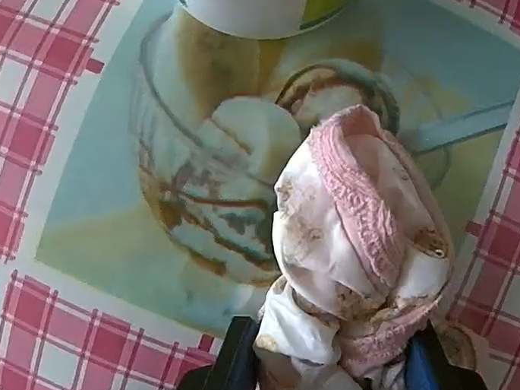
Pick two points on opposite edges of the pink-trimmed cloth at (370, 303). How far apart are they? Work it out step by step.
True size: about 3.9 cm
Opposite edges: (267, 294), (435, 310)
Size in the image = sqrt((435 - 267)^2 + (310 - 294)^2) = 169 px
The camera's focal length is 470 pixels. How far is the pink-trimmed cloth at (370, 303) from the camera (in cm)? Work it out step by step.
Depth = focal length * true size / size in the image = 470 * 3.9 / 169 = 10.8 cm
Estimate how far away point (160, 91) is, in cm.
11.7
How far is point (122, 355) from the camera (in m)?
0.12
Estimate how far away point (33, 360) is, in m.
0.11
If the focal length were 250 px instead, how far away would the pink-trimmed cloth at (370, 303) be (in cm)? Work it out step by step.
Depth = focal length * true size / size in the image = 250 * 3.9 / 169 = 5.8 cm
